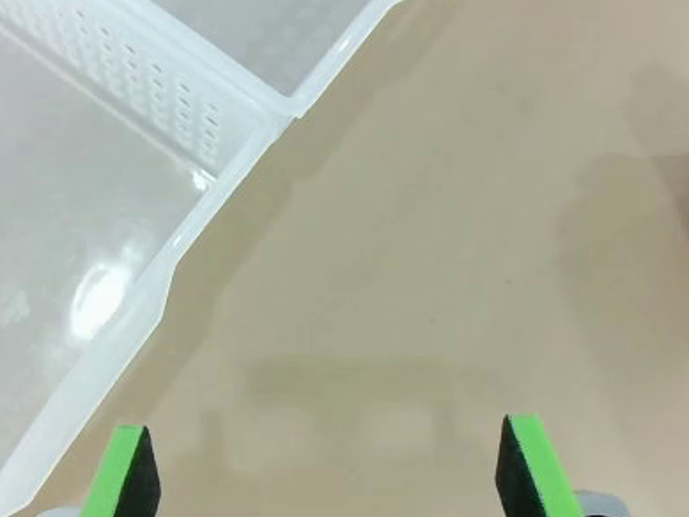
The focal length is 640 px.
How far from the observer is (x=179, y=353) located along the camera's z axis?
252 mm

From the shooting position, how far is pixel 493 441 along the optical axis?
0.894ft

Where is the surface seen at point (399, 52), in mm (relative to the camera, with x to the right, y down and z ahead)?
(26, -96, 289)

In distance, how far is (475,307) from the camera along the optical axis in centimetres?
27.9

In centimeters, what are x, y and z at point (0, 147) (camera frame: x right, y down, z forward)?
(-14.7, -4.7, 24.6)

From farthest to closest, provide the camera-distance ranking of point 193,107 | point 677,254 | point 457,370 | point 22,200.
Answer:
point 677,254 → point 457,370 → point 22,200 → point 193,107

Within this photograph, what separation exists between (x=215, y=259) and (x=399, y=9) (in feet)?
0.482

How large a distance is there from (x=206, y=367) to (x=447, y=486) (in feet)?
0.378

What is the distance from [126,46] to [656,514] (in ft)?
1.054

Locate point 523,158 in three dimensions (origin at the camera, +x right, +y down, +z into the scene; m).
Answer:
(0.084, -0.047, 0.294)

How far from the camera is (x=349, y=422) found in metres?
0.262

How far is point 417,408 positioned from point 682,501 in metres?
0.161

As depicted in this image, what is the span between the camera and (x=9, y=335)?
9.34 inches

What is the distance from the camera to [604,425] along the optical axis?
284 mm

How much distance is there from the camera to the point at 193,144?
245mm

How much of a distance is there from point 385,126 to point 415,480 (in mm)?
155

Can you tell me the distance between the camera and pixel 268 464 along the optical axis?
0.253 m

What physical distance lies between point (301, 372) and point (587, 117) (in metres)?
0.187

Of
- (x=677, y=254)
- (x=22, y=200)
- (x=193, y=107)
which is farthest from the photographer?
(x=677, y=254)

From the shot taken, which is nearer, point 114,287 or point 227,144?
point 227,144

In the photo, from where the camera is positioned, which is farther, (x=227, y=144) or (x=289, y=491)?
(x=289, y=491)

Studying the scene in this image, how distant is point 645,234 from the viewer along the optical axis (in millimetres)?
302
